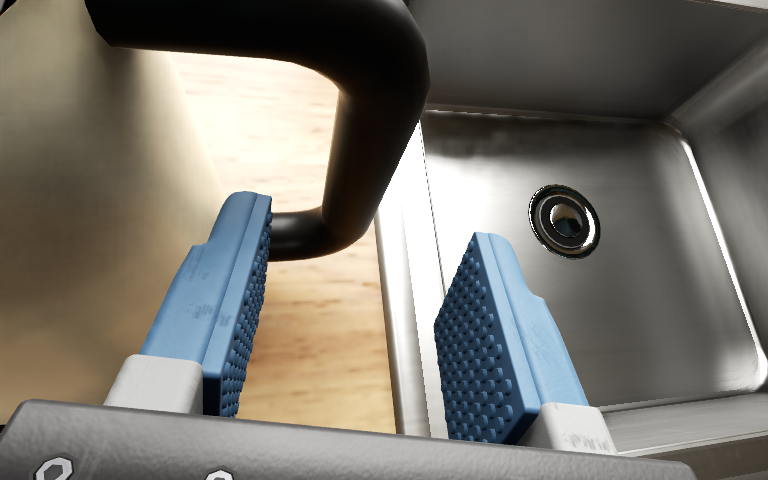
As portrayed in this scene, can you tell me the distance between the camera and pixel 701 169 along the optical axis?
615 millimetres

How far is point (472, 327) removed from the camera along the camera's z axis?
0.114 metres

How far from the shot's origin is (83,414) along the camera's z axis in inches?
2.31

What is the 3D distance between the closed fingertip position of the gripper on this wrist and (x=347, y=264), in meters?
0.144

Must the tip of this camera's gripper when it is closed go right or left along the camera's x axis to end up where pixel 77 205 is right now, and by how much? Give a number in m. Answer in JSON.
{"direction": "left", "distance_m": 0.060}

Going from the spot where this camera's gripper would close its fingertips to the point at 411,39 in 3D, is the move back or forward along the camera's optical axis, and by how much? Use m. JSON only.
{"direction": "back", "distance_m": 0.026}

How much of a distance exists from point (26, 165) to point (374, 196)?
3.90 inches

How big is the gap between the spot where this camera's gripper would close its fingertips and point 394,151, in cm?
3.4

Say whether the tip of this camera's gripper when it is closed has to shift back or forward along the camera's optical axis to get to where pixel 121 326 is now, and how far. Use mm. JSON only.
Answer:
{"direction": "forward", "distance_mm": 21}

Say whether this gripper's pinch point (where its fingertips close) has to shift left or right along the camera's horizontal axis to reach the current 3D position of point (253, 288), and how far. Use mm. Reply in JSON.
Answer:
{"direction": "left", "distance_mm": 21}

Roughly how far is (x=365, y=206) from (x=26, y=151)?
103 mm

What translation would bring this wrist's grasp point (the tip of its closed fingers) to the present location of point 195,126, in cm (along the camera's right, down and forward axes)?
(-5.9, -4.7, 3.5)

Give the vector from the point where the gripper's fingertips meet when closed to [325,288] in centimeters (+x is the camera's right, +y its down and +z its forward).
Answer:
(-2.7, 1.9, 13.4)

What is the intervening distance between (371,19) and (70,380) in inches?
5.93

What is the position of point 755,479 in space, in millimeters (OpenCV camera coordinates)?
(224, 144, 288)

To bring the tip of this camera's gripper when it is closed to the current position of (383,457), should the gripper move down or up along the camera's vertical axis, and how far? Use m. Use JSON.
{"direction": "down", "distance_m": 0.021}

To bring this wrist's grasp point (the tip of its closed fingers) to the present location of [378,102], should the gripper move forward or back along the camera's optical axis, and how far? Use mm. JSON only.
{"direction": "back", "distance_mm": 18}

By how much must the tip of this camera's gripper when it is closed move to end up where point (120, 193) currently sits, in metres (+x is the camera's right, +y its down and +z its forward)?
(-0.057, -0.019, -0.017)

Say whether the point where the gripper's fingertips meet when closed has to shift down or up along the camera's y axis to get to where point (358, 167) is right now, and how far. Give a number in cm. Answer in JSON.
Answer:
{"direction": "up", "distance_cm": 2.9}

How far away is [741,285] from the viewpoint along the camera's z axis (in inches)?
22.25
